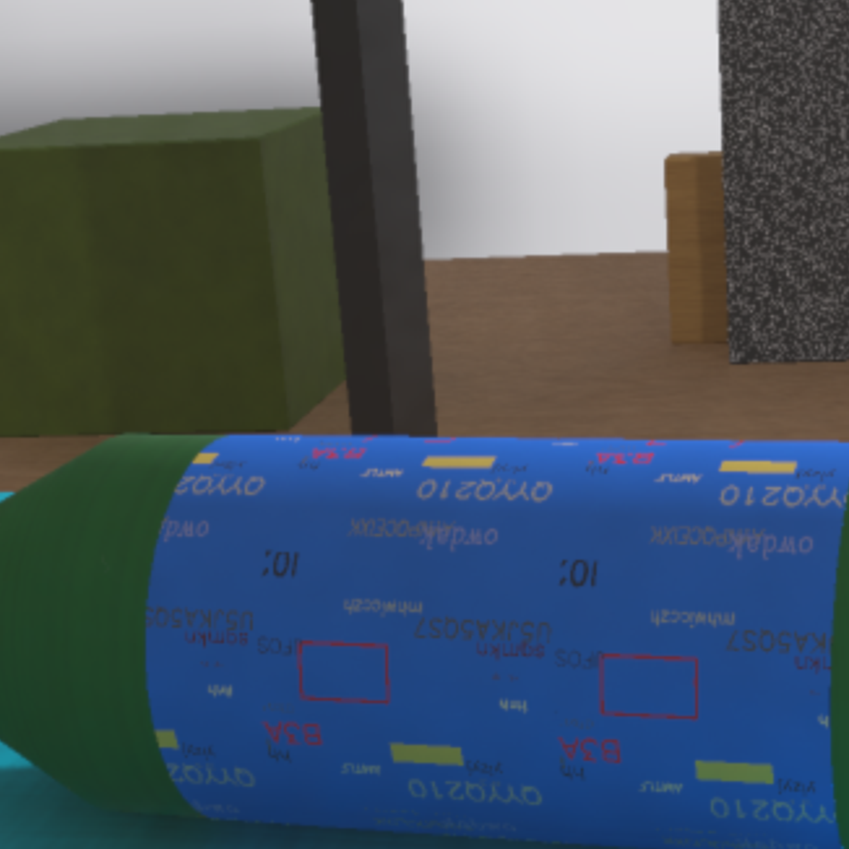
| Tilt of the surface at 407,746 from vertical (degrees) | 12 |
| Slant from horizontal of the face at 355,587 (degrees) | 57 |
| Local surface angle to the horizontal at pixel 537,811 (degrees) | 56 |
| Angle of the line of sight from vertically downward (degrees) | 77 |
